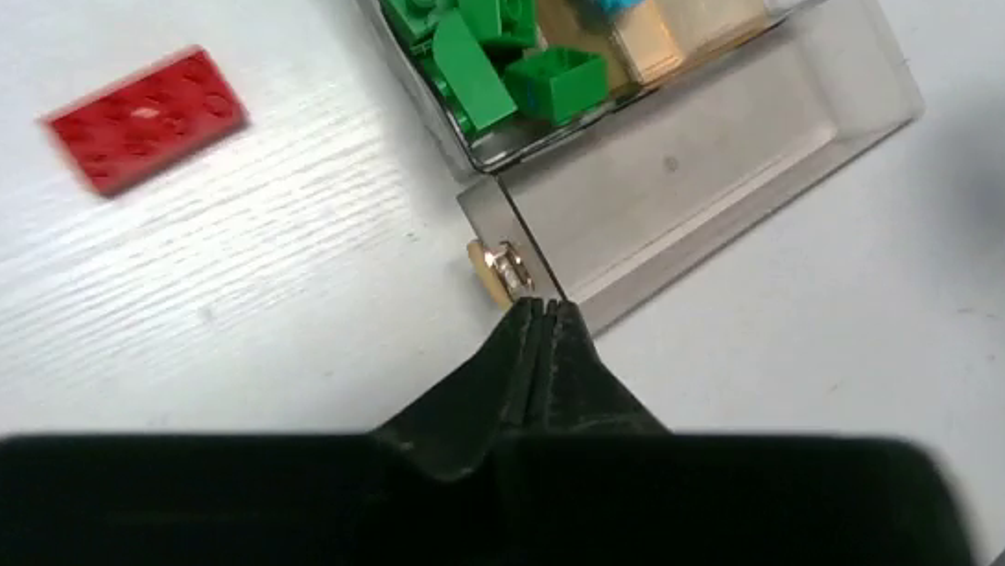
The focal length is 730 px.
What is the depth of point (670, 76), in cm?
32.3
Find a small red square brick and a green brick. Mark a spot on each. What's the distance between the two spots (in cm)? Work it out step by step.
Small red square brick: pixel (157, 117), depth ~ 28.0 cm
Green brick: pixel (559, 82), depth ~ 30.1 cm
Offset in the image plane ~ 15.7 cm
Depth offset = 30.1 - 28.0 = 2.1 cm
Distance = sqrt(offset in the image plane**2 + depth offset**2) = sqrt(15.7**2 + 2.1**2) = 15.8 cm
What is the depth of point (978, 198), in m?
0.47
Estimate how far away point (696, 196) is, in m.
0.39
